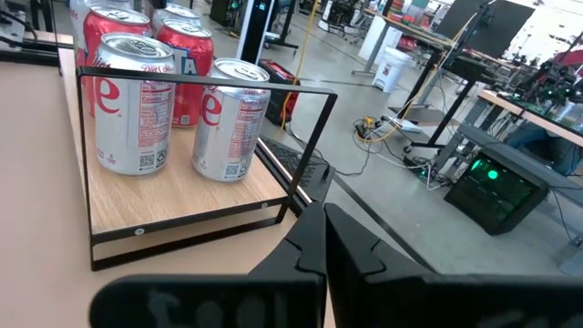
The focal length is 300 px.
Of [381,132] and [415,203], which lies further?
[381,132]

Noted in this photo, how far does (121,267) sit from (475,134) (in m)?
2.724

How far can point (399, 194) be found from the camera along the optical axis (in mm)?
2479

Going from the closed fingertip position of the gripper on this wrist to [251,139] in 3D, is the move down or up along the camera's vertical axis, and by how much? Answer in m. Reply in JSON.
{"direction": "up", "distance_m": 0.046}

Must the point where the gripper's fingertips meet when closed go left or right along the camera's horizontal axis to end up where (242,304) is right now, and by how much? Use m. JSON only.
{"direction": "left", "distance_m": 0.017}

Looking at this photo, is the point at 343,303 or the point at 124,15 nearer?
the point at 343,303

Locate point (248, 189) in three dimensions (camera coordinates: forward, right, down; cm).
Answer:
(34.2, -5.5, 2.8)

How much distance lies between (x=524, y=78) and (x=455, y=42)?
62.4cm

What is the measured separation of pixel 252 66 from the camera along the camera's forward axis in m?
0.310

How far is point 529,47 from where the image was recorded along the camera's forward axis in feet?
13.132

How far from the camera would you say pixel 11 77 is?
453 mm

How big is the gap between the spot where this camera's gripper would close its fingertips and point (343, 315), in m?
0.040

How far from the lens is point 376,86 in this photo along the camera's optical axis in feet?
16.542

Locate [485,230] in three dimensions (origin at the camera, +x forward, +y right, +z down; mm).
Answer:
(2461, 1600, 548)

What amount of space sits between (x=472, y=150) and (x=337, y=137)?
3.988 feet

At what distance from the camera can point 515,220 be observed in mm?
2377

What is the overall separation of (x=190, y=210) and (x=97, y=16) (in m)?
0.212

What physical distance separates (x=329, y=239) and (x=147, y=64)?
0.748 feet

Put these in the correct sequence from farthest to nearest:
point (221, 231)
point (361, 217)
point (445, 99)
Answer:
point (445, 99) > point (361, 217) > point (221, 231)

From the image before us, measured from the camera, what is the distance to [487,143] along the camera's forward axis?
2.323 metres

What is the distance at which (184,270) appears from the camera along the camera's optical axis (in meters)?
0.286

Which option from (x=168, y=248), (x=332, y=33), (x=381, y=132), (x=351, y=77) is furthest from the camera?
(x=332, y=33)

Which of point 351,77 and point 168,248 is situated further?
point 351,77

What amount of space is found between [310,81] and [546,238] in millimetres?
3165

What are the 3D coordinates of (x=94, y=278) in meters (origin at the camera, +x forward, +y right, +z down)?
(0.251, -0.175, 0.098)

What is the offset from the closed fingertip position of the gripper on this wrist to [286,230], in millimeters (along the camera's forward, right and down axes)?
(266, -23, 64)

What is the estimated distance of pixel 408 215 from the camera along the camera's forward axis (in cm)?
226.6
